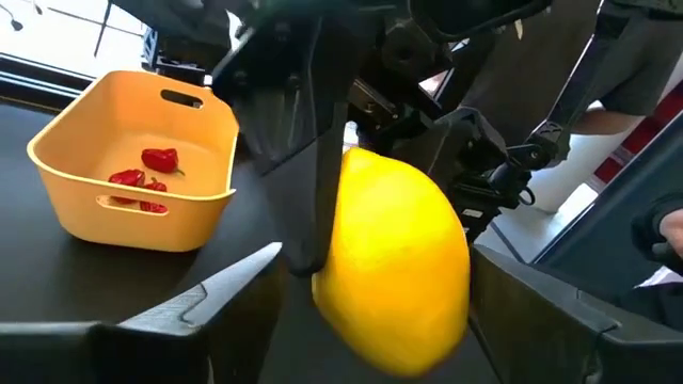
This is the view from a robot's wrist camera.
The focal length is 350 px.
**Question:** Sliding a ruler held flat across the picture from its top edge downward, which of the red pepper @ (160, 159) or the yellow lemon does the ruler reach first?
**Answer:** the red pepper

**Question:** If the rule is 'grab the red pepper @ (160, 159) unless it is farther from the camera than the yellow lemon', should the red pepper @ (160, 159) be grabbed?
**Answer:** no

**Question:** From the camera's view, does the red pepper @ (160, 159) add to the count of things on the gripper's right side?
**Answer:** no

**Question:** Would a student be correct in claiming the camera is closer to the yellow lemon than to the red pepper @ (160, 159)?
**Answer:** yes

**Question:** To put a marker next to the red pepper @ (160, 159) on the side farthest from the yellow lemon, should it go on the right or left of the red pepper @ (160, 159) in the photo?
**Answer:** left

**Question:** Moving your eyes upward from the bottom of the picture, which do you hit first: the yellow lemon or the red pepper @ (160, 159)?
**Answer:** the yellow lemon

